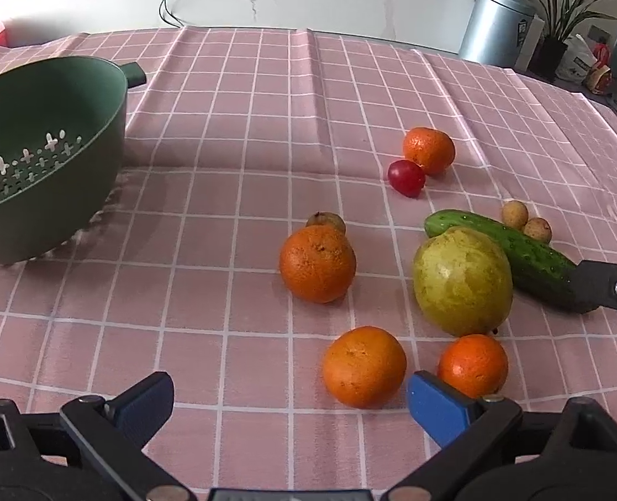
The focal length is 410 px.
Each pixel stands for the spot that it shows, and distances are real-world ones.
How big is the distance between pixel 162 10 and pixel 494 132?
5.022 feet

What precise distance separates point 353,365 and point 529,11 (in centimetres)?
168.8

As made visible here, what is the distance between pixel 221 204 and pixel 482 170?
25.2 cm

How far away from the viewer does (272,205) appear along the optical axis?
1.018ft

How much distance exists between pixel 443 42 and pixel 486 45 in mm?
261

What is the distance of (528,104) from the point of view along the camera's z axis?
20.39 inches

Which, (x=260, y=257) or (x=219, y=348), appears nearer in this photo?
(x=219, y=348)

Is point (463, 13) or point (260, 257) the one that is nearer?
point (260, 257)

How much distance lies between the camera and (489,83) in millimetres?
533

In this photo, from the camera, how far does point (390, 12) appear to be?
151.4 centimetres

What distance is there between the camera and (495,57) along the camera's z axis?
142.5 cm

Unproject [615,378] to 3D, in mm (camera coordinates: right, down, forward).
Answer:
(244, 95, 248)

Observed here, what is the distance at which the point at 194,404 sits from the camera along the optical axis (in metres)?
0.21

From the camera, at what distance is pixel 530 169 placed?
40.0cm

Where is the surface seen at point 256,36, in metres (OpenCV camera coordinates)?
(-0.070, -0.303, 0.523)

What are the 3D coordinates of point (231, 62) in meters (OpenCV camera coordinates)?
(-0.091, -0.230, 0.462)

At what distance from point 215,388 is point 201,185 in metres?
0.16

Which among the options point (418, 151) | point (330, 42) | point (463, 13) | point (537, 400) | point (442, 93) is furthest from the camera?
point (463, 13)

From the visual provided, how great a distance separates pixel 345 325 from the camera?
0.25 metres

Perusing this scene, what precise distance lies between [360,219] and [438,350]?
11.5 cm

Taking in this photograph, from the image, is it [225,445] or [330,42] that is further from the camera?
[330,42]

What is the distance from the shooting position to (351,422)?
0.701 feet

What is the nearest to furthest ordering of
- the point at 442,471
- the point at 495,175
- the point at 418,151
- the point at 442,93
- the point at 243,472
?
the point at 442,471
the point at 243,472
the point at 418,151
the point at 495,175
the point at 442,93
